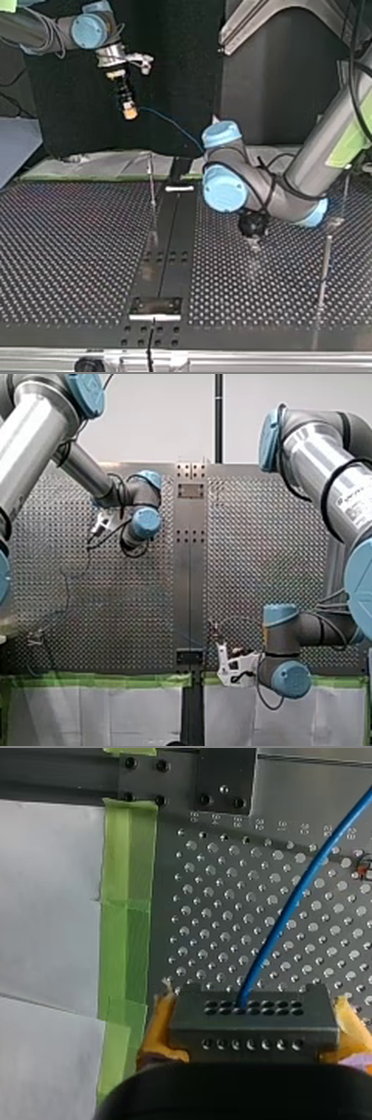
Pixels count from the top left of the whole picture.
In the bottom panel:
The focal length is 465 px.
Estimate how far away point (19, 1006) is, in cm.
49.0
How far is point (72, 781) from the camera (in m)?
0.439
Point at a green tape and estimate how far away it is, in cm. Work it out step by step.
Position in the image: (126, 903)
Opposite edges: (100, 951), (148, 953)
Span in pixels = √((148 − 100)² + (953 − 951)²) = 48 px
True span ≈ 4.9 cm
Distance from the camera = focal length × true span / span in pixels = 465 × 4.9 / 48 = 47.5 cm
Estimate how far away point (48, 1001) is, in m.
0.483
